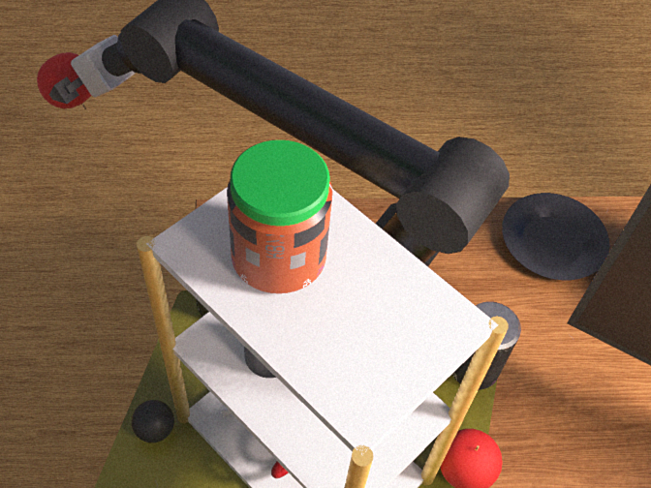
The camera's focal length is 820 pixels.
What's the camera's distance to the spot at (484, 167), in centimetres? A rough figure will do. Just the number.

85

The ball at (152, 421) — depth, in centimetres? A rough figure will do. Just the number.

98

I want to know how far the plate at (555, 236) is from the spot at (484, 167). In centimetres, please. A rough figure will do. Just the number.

42

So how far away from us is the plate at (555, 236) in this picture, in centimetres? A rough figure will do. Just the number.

122

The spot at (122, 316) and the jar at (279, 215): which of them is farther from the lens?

spot at (122, 316)

